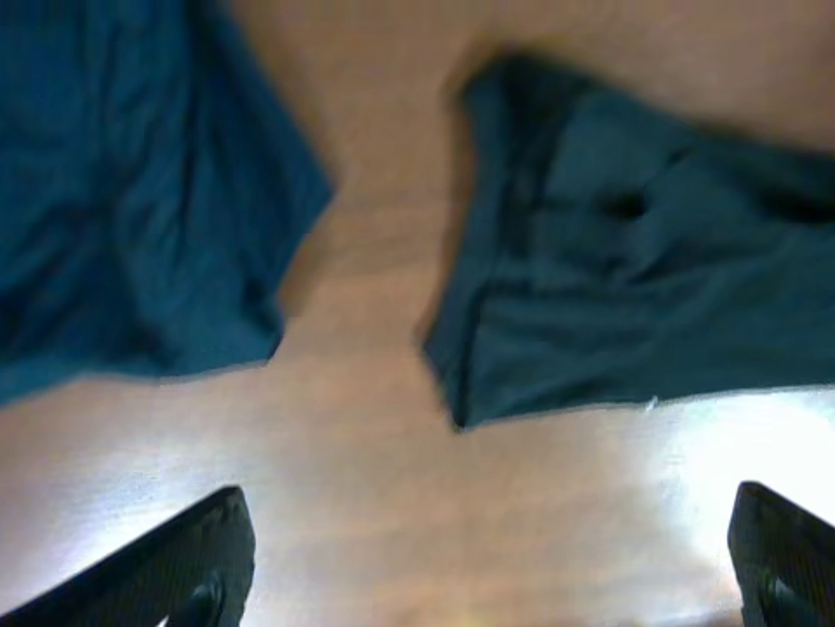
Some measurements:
the black cloth at pixel (693, 260) L/R of the jaws	right
the navy garment at pixel (133, 185) depth (from camera)	0.257 meters
the black cloth at pixel (693, 260) forward separation from the gripper tips along the gripper's axis	0.240 meters
the navy garment at pixel (133, 185) lateral offset from jaws	0.166 meters to the left
up-down alignment to the navy garment at pixel (133, 185), tool frame	0.012 meters up
